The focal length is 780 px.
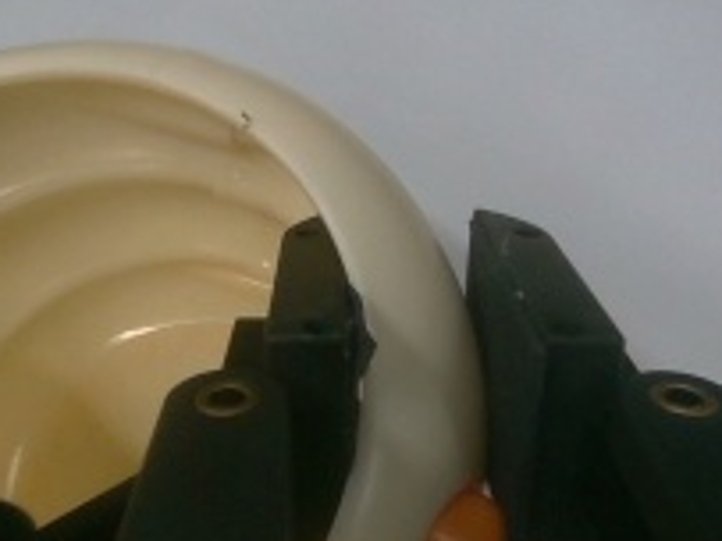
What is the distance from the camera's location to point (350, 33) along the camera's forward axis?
25.9 cm

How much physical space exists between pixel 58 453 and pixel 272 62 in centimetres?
15.2

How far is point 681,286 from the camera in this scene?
207mm

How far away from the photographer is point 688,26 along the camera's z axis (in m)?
0.25

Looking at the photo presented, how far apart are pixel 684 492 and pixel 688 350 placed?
15.1 centimetres

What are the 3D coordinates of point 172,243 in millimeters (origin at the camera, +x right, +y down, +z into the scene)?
(-30, -4, 121)

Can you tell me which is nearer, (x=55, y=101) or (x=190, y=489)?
(x=190, y=489)

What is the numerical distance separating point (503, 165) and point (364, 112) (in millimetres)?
47

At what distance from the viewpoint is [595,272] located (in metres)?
0.21

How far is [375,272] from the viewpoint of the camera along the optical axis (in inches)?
3.09

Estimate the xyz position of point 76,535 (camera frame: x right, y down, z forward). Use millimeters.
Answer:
(-24, 22, 64)

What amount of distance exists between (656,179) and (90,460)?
6.56 inches

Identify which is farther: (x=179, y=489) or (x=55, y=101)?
(x=55, y=101)

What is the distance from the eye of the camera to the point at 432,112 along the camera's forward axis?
0.24m

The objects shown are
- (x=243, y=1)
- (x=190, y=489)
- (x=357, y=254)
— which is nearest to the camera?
(x=190, y=489)

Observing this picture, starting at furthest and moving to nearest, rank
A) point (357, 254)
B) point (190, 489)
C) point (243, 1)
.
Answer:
point (243, 1) > point (357, 254) > point (190, 489)

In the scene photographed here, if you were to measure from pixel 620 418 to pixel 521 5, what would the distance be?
21.6 cm

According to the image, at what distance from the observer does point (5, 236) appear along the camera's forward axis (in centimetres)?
11.0

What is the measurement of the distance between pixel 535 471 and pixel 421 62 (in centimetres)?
19.6

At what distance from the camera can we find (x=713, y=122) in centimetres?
22.9

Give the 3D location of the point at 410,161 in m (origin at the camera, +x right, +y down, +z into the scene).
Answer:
(0.015, -0.033, 0.232)

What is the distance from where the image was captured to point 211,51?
0.852 ft

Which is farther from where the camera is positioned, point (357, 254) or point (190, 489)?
point (357, 254)
